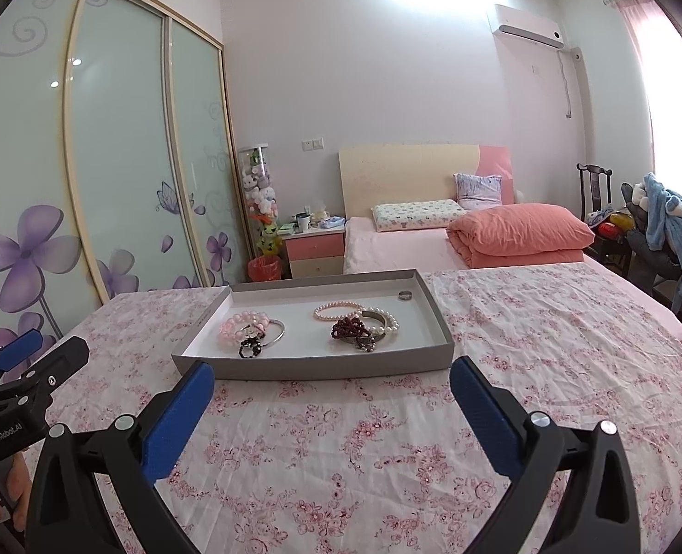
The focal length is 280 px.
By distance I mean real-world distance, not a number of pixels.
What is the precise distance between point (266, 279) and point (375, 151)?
4.310 feet

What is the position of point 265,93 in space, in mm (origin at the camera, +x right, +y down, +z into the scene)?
(-621, -1547, 1972)

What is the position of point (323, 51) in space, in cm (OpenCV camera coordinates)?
(-12.7, -187.6, 181.4)

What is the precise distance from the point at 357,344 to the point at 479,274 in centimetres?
29.3

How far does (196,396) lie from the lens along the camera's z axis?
8.7 cm

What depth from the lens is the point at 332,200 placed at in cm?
231.9

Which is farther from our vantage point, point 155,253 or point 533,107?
point 533,107

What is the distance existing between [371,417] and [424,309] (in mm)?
193

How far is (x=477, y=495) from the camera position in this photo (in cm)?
14.4

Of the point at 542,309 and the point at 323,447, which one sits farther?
the point at 542,309

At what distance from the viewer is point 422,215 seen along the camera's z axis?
1.844 metres

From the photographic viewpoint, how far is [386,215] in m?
1.921

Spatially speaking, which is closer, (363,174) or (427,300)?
(427,300)

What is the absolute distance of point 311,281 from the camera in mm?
473

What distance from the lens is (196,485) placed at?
16.9 centimetres

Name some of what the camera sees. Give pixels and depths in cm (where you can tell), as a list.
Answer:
- thin silver bangle [278, 334]
- pink floral bedspread [379, 463]: 19.0 cm
- shallow grey cardboard tray [315, 369]: 28.3 cm

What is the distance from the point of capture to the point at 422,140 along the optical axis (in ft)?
6.837

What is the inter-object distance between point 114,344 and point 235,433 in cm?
34.2
